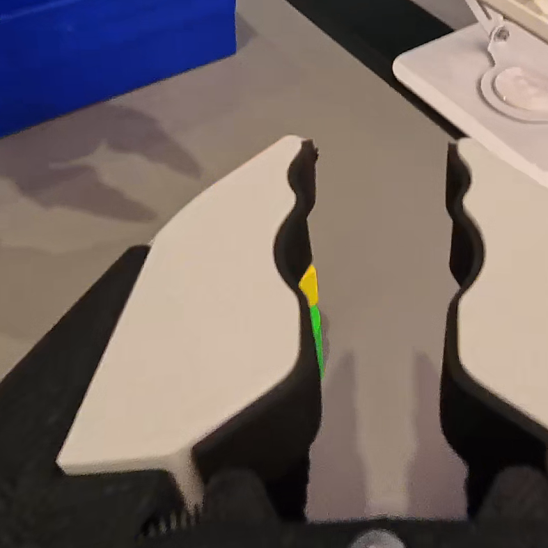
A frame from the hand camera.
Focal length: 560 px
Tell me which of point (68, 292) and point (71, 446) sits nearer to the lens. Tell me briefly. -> Point (71, 446), I think.
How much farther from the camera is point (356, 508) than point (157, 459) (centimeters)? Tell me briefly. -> Just about 23.7 cm.
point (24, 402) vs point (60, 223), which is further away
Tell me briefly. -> Looks like point (60, 223).
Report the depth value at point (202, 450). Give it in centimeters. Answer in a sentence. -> It's 7.1 cm away.
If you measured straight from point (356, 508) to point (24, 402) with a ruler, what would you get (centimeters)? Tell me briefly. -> Estimated: 26.1 cm.
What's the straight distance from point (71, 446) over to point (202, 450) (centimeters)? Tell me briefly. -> Roughly 1.5 cm in a straight line.
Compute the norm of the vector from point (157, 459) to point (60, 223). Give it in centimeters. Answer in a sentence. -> The distance is about 39.4 cm.
